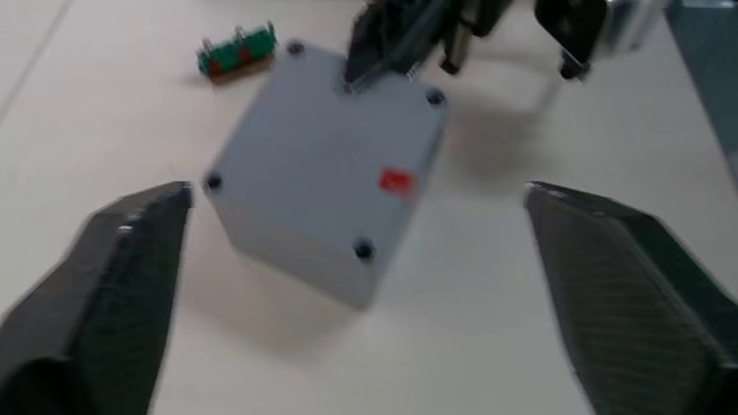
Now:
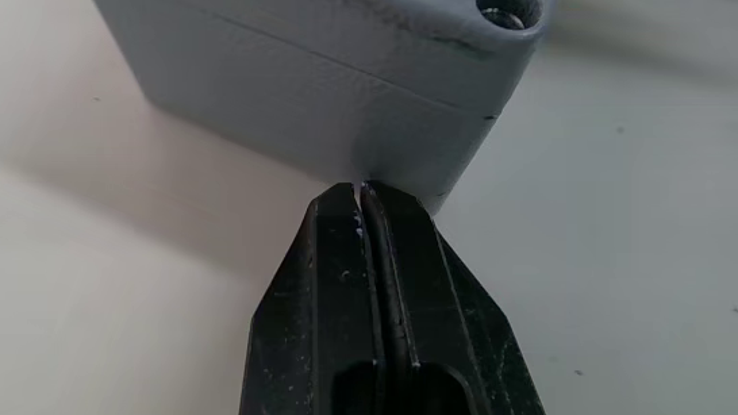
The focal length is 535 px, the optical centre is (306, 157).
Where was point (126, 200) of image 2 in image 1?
[268, 350]
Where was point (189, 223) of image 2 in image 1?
[303, 354]
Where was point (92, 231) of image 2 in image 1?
[257, 370]
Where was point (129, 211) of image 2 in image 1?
[271, 355]
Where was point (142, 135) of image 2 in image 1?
[264, 314]
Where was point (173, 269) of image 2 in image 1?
[303, 379]
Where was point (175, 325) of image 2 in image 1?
[313, 405]
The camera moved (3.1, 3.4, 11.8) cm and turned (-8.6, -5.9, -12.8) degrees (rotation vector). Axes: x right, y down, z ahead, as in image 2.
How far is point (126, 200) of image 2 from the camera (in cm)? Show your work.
Match in image 1: (268, 350)
Lens distortion: small
Corrected for the turn = (268, 350) rotated by (8.6, 5.9, 12.8) degrees = (292, 257)
Shift in x = 292 − 126 = 166 px
Pixels from centre = 292 − 306 = -14 px
Depth = (focal length × move right − pixels from centre × move ahead) / shift = (535 × 3.1 − (-14) × 11.8) / 166 = (1658.5 − (-165.2)) / 166 = 1823.7 / 166 = 11.0 cm
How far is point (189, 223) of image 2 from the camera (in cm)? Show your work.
Match in image 1: (303, 354)
Lens distortion: small
Corrected for the turn = (303, 354) rotated by (8.6, 5.9, 12.8) degrees = (324, 268)
Shift in x = 324 − 189 = 135 px
Pixels from centre = 324 − 306 = 18 px
Depth = (focal length × move right − pixels from centre × move ahead) / shift = (535 × 3.1 − 18 × 11.8) / 135 = (1658.5 − 212.4) / 135 = 1446.1 / 135 = 10.7 cm
